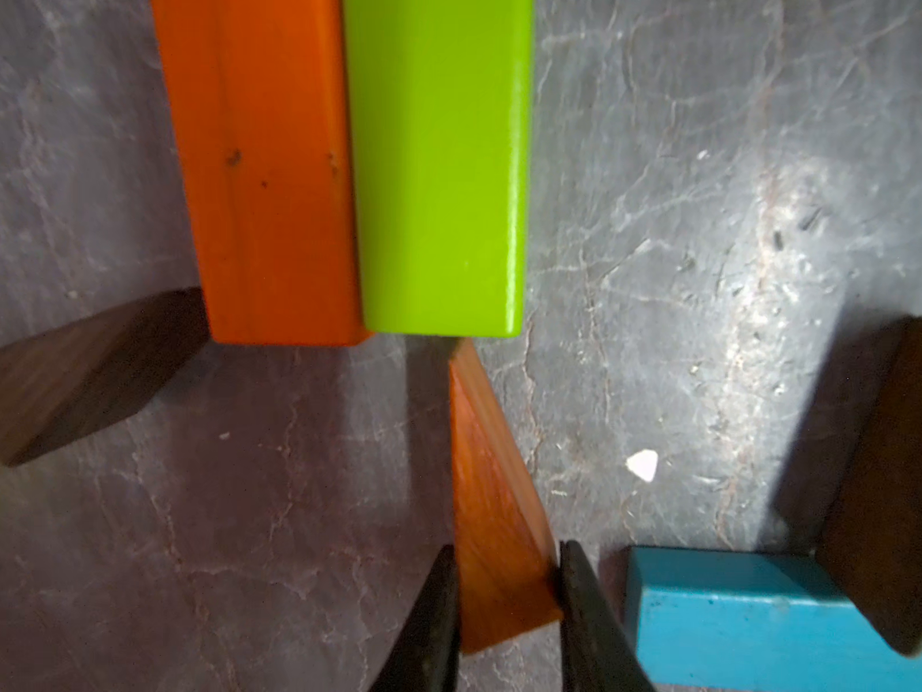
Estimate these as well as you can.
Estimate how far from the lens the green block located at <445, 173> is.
About 6.5 centimetres

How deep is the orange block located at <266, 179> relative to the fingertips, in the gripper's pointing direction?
About 0.9 centimetres

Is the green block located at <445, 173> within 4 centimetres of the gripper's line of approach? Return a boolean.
False

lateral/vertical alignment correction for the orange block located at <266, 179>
Left by 4.2 centimetres, then up by 8.1 centimetres

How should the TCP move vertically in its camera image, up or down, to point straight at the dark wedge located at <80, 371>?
Up

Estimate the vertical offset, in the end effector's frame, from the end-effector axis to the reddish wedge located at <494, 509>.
Up by 2.6 centimetres

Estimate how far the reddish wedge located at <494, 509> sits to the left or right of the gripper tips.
Left by 0.3 centimetres

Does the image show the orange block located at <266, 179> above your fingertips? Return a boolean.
True

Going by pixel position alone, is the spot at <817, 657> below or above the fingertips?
Below

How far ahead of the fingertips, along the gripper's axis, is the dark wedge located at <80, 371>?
About 0.7 centimetres

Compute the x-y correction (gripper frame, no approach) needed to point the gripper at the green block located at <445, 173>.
Left by 1.1 centimetres, then up by 8.2 centimetres

